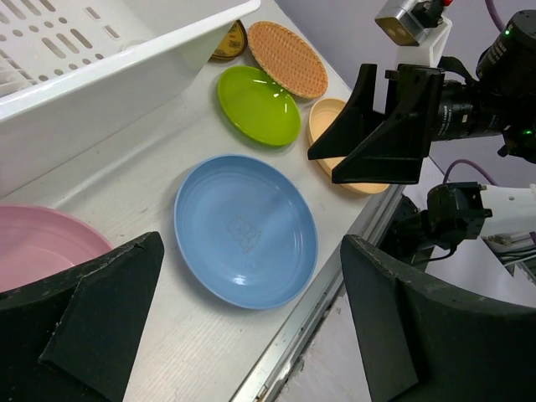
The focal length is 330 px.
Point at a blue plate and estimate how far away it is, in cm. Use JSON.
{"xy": [246, 232], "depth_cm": 42.8}
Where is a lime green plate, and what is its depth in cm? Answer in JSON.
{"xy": [263, 110], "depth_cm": 53.4}
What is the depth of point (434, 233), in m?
0.499
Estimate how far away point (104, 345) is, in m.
0.098
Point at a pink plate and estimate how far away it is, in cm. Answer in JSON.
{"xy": [43, 242], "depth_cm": 30.5}
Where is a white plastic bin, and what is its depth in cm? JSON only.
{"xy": [123, 42], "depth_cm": 42.5}
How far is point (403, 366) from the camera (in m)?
0.084
